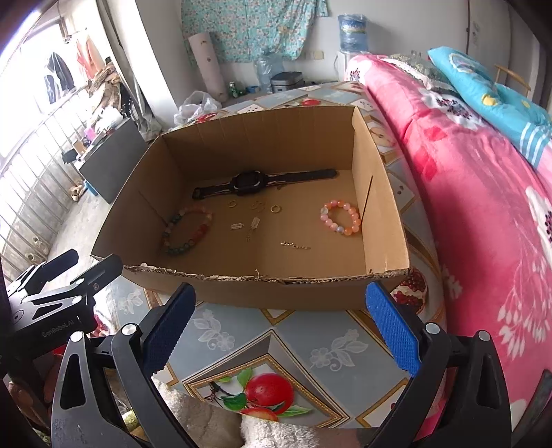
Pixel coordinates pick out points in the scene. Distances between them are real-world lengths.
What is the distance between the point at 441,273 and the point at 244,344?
0.288 meters

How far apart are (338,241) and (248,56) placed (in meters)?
2.139

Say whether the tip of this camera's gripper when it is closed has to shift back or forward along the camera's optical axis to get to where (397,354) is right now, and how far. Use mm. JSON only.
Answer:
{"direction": "back", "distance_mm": 64}

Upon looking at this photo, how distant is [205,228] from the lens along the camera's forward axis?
29.3cm

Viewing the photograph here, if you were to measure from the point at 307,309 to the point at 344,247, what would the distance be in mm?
89

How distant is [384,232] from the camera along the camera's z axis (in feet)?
0.525

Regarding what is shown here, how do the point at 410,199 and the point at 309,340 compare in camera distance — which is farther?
the point at 410,199

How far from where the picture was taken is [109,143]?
1.050 m

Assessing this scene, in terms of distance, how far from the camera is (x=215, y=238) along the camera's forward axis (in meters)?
0.286

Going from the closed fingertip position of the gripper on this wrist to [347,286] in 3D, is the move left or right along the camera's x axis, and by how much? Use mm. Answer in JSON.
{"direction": "right", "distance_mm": 42}

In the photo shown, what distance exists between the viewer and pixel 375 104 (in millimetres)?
446

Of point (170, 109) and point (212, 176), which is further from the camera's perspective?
point (170, 109)

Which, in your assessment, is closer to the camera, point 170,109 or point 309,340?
point 309,340

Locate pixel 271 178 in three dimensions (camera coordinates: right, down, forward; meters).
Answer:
(-0.016, -0.076, 0.325)

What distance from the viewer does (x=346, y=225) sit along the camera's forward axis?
0.263m

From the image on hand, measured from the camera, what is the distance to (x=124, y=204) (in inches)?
8.56

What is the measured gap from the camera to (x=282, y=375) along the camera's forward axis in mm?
179

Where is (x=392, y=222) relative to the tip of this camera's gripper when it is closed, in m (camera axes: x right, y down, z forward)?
(0.080, -0.040, 0.012)

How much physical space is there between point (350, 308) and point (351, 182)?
187 millimetres

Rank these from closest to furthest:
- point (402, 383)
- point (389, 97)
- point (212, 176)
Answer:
point (402, 383) → point (212, 176) → point (389, 97)

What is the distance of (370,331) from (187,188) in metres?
0.361

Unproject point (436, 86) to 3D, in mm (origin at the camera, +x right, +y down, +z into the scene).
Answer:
(456, -415, 395)

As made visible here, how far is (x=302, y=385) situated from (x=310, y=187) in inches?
10.26

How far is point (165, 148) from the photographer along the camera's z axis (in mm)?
294

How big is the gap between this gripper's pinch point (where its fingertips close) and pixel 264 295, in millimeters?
41

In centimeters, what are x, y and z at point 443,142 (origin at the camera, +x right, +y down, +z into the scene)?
(29.3, -15.4, 28.1)

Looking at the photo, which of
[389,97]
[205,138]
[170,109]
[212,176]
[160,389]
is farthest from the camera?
[170,109]
